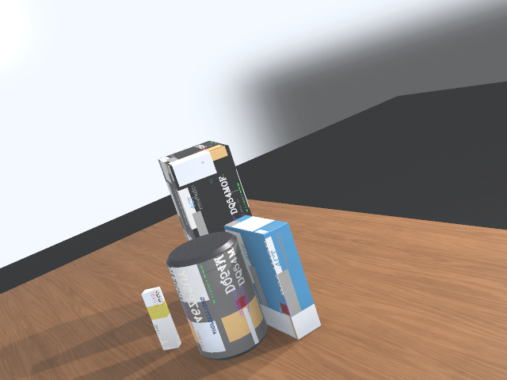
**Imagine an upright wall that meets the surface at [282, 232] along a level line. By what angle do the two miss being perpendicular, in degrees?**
90

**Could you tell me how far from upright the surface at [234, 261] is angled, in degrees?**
0

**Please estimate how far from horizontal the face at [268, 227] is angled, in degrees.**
1

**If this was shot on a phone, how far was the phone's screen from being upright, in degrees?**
13

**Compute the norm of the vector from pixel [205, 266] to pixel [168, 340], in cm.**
13.3

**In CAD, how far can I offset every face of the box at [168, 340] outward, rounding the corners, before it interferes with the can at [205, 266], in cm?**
3.1

